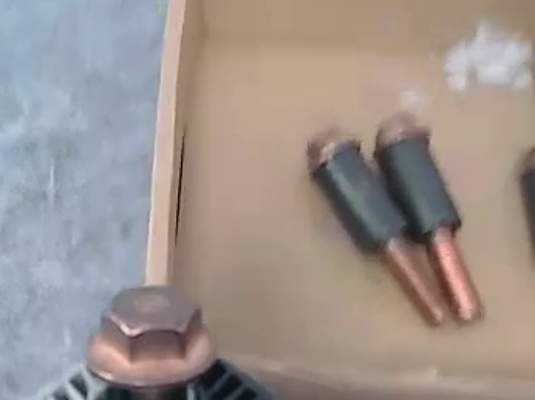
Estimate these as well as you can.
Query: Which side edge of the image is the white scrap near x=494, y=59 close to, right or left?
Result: right
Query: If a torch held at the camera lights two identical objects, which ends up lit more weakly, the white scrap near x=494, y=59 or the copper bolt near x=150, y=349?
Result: the white scrap
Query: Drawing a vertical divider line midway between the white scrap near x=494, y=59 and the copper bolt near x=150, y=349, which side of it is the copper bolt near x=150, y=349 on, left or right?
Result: left
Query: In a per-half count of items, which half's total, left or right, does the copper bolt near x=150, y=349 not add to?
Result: right
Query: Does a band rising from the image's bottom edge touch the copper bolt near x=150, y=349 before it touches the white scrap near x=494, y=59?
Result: yes
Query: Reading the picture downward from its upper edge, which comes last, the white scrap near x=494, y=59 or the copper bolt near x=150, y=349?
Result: the copper bolt
